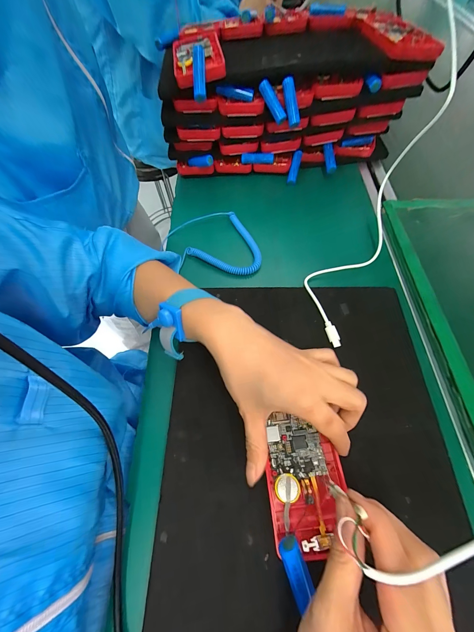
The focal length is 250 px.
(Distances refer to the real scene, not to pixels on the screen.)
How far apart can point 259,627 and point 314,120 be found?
53.8 cm

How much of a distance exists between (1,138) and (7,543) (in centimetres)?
38.1

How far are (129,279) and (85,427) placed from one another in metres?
0.14

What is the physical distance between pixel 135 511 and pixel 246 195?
1.446ft

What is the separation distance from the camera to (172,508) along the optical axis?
21.3cm

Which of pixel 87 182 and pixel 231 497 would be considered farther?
pixel 87 182

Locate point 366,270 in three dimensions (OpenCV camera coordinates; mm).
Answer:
(167, -59, 321)

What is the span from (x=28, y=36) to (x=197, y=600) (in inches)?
20.52

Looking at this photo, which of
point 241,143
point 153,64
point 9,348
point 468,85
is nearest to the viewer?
point 9,348

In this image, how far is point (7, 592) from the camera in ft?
0.36

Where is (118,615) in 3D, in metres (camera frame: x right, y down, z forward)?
(-0.092, 0.232, 0.194)

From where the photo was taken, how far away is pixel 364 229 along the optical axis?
373mm

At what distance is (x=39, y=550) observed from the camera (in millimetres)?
124

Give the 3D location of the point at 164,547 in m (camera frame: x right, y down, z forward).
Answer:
(-0.058, 0.185, 0.200)

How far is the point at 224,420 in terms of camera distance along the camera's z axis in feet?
0.80

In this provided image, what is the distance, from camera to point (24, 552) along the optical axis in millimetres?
120

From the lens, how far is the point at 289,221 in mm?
398

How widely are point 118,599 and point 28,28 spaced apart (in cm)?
51.9

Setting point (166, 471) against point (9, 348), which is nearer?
point (9, 348)

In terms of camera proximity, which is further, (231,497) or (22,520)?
(231,497)

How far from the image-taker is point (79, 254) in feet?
0.78

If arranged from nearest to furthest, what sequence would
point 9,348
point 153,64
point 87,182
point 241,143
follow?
point 9,348, point 87,182, point 241,143, point 153,64

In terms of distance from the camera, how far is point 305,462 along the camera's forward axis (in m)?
0.21
